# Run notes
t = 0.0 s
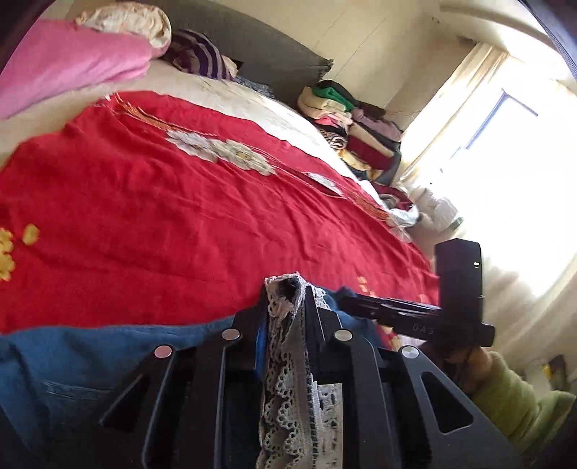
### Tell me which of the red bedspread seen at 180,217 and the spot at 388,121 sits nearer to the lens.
The red bedspread seen at 180,217

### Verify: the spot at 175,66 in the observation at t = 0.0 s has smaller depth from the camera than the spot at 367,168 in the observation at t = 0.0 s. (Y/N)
Y

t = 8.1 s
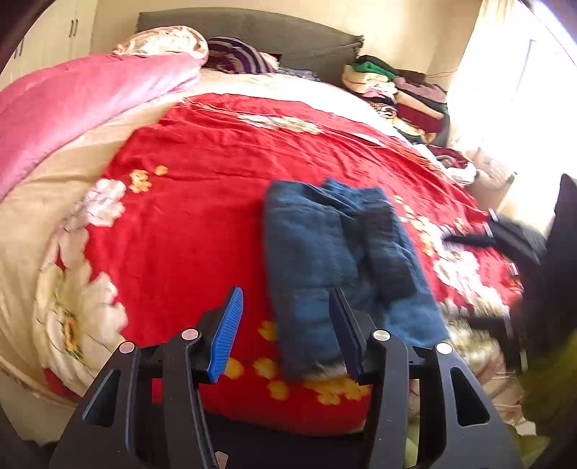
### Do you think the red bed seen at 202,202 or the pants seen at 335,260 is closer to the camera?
The pants

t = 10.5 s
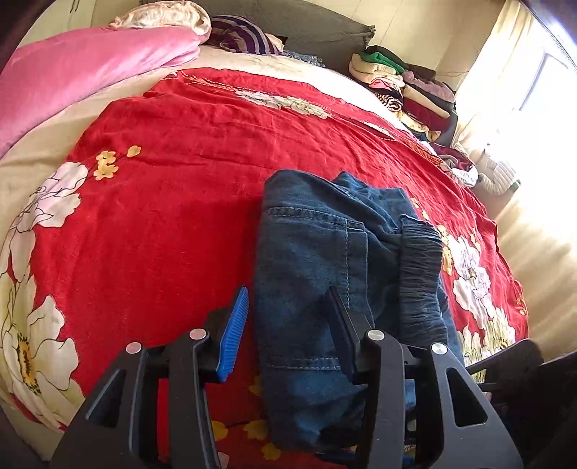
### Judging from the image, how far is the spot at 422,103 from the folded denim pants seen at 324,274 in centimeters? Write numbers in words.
One hundred ninety-five centimetres

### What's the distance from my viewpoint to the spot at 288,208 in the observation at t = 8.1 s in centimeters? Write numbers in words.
Twenty-one centimetres

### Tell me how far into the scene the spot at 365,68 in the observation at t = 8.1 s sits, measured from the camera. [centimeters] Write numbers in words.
One hundred thirty-five centimetres

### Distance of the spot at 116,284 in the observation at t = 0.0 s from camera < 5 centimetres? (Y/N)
N

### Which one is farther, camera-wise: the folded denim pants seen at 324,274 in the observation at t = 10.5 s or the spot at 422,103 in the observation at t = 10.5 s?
The spot at 422,103 in the observation at t = 10.5 s

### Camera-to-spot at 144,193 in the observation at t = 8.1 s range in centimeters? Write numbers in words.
Twenty-three centimetres

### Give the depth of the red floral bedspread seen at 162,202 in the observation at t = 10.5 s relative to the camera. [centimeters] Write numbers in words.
Sixteen centimetres

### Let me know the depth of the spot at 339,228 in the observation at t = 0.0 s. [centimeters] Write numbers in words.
Forty centimetres

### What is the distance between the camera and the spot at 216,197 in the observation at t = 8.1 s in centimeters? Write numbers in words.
Twenty-five centimetres

